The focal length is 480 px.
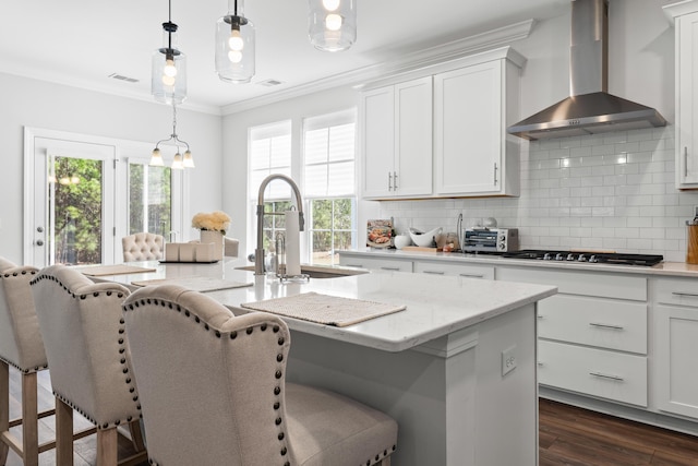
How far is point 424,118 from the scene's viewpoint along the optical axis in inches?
162

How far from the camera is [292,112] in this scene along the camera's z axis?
5758mm

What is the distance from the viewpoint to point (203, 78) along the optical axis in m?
5.27

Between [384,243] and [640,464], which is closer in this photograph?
[640,464]

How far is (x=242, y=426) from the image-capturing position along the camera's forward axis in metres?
0.98

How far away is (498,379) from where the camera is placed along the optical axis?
1.56 metres

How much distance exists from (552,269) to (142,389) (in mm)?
2649

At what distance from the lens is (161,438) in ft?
3.77

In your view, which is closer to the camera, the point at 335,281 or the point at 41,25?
the point at 335,281

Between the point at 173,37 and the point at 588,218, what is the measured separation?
10.3 feet

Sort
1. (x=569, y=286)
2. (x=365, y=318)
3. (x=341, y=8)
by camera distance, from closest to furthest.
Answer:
(x=365, y=318), (x=341, y=8), (x=569, y=286)

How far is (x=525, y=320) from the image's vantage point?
1.74 m

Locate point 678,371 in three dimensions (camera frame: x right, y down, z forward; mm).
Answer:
(1839, 772, 2682)

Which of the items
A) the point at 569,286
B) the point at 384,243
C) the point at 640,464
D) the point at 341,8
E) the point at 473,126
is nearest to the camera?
the point at 341,8

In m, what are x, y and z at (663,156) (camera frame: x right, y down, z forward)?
(2.13, -0.52, 3.26)

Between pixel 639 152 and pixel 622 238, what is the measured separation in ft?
2.01

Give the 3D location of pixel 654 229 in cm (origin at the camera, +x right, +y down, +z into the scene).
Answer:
(210, -2, 330)

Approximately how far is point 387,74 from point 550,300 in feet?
9.08

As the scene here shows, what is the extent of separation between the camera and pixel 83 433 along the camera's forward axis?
6.86 ft

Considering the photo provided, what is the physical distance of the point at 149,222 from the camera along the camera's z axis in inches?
233

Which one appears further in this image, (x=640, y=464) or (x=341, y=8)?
(x=640, y=464)

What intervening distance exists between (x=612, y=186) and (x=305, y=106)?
3399mm

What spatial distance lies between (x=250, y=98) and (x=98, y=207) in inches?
88.0
